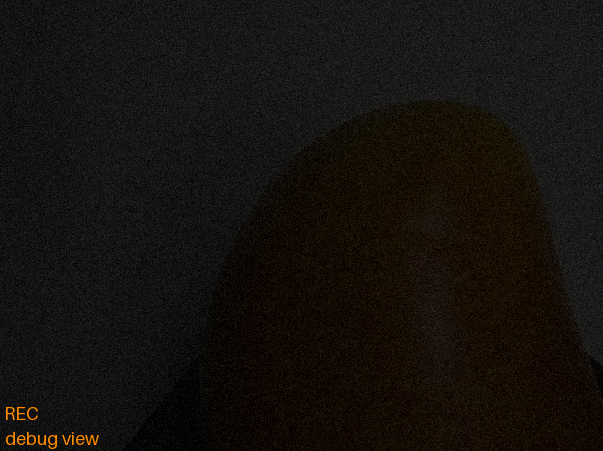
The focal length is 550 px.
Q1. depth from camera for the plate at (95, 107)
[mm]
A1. 137 millimeters

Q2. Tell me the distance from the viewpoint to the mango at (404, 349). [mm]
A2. 58 millimeters

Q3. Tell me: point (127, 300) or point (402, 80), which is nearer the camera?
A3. point (127, 300)

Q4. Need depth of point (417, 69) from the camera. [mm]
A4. 153 millimeters

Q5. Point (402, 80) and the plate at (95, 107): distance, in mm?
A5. 80 millimeters

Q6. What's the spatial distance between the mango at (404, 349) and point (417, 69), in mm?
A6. 114 millimeters

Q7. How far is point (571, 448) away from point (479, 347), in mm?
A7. 15 millimeters

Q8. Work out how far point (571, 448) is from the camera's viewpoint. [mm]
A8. 58 millimeters

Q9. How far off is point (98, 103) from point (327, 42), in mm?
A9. 63 millimeters

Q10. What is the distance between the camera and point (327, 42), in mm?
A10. 152 millimeters

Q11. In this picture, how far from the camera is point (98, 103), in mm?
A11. 137 millimeters

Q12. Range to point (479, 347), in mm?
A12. 59 millimeters

